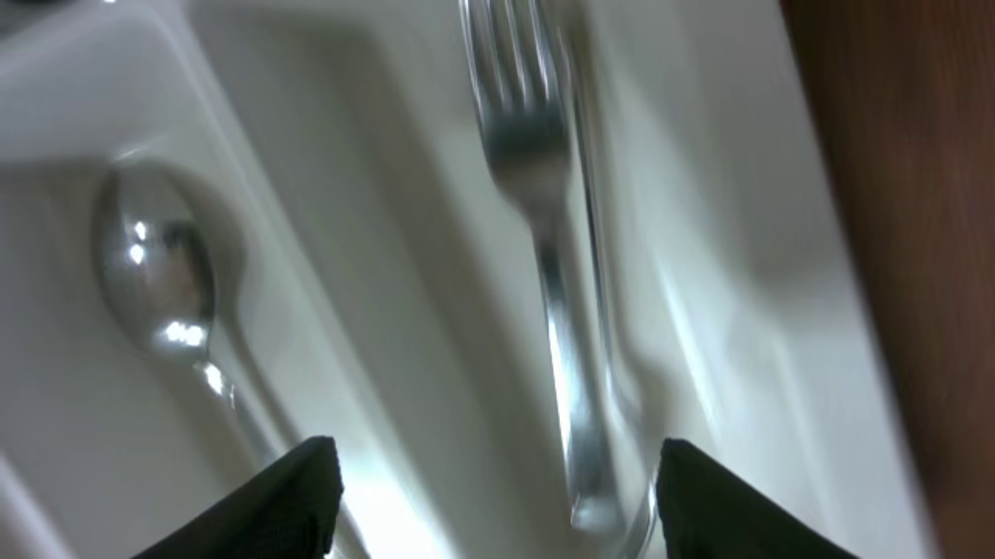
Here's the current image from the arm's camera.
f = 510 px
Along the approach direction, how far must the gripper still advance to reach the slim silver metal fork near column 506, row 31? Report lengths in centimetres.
Around 8.8 centimetres
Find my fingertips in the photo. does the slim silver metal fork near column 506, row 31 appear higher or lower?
Higher
